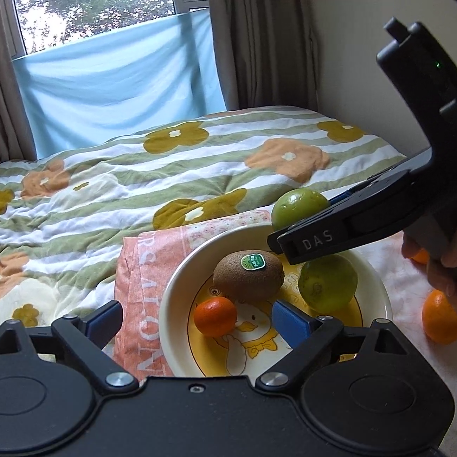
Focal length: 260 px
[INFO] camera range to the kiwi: 21.8 cm
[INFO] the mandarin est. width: 3.6 cm
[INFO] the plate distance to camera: 26.7 cm
